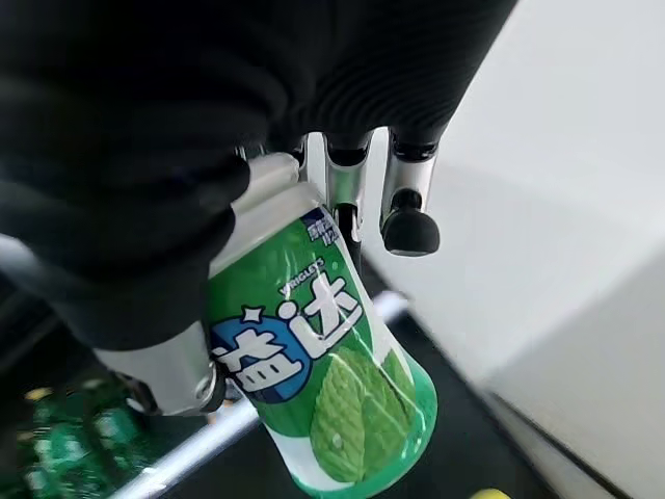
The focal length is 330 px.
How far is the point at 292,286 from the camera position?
0.09m

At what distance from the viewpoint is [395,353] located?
11.3 cm

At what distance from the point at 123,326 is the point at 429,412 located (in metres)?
0.10

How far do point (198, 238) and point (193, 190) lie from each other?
1.1 centimetres

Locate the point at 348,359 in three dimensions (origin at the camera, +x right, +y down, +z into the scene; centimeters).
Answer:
(1.0, 2.9, 10.2)

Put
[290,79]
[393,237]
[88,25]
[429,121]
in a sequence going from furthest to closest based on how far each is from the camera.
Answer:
[393,237] → [429,121] → [290,79] → [88,25]

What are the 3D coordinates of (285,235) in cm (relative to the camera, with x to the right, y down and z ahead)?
(-0.9, -0.8, 9.1)

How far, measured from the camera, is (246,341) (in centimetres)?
9.4

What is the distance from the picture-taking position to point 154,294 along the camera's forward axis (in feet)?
0.22

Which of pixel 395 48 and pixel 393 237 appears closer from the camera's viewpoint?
pixel 395 48

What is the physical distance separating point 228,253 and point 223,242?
1.1 cm

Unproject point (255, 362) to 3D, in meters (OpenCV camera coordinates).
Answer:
(-0.018, 0.029, 0.097)

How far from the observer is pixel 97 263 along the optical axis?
0.06 m

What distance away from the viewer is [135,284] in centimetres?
6.4

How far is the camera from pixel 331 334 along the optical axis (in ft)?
0.33

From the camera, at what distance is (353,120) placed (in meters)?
0.08

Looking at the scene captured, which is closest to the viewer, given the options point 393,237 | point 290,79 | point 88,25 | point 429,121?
point 88,25

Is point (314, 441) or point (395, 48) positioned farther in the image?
point (314, 441)

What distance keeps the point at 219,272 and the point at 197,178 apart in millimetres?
32

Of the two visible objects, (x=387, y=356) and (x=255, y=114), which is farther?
(x=387, y=356)

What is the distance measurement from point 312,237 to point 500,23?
6.3 cm

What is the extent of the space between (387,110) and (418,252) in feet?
0.21

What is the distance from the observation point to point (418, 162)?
119mm
